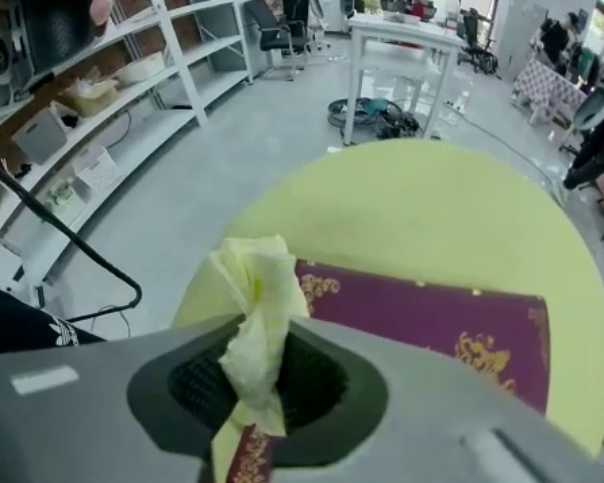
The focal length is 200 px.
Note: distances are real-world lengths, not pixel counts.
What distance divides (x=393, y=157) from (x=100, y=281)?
1501 millimetres

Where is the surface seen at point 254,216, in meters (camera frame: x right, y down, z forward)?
(-0.054, -0.028, 0.227)

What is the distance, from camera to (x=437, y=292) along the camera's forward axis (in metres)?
0.139

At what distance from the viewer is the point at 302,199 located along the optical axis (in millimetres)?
234

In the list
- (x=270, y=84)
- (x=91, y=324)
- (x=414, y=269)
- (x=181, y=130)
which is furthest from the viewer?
(x=270, y=84)

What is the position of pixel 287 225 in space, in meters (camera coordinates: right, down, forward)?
(-0.016, -0.017, 0.220)

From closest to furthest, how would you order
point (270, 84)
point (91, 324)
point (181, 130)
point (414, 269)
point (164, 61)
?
point (414, 269), point (91, 324), point (164, 61), point (181, 130), point (270, 84)

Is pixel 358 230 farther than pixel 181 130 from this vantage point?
No

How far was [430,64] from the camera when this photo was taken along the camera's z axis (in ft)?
2.874

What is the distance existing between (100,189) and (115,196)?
23.4 centimetres

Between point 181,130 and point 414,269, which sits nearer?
point 414,269

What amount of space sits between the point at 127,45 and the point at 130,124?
75.0 centimetres

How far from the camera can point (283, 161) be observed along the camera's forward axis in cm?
130.3

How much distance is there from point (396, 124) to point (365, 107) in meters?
0.268

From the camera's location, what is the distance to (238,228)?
222 mm

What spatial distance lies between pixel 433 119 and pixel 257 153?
1.159 metres

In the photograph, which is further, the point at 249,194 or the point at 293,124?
the point at 293,124

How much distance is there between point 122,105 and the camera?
0.811m

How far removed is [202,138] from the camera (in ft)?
4.799

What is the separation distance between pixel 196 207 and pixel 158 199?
13.28 inches

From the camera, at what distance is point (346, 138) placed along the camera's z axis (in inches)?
50.76

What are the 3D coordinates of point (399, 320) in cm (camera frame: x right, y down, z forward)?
(6.7, 5.4, 13.5)

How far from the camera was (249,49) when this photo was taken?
1662mm
